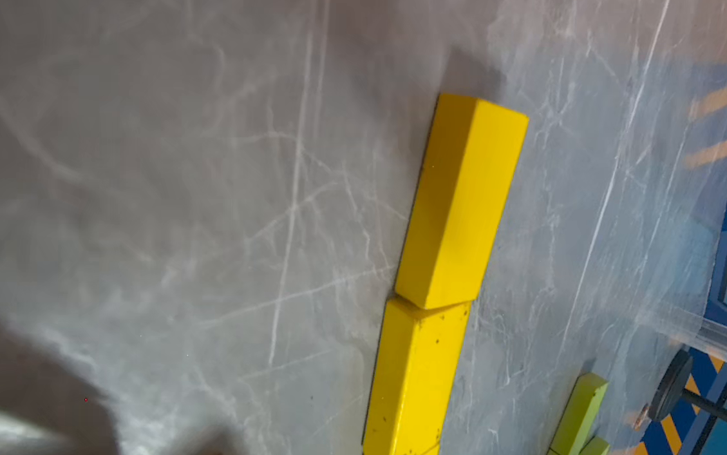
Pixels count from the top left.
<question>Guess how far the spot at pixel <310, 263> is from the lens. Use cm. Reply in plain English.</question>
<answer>The camera sees the spot at pixel <310, 263> at a depth of 11.6 cm.</answer>
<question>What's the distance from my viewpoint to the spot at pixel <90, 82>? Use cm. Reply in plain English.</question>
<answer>The distance from the camera to the spot at pixel <90, 82> comes out to 7.2 cm.</answer>
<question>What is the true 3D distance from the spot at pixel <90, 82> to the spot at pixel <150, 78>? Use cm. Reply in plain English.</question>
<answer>The spot at pixel <150, 78> lies at a distance from the spot at pixel <90, 82> of about 1.0 cm.</answer>
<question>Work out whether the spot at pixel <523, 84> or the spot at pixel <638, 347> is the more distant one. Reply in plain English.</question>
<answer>Comparing the spot at pixel <523, 84> with the spot at pixel <638, 347>, the object at greater depth is the spot at pixel <638, 347>.</answer>
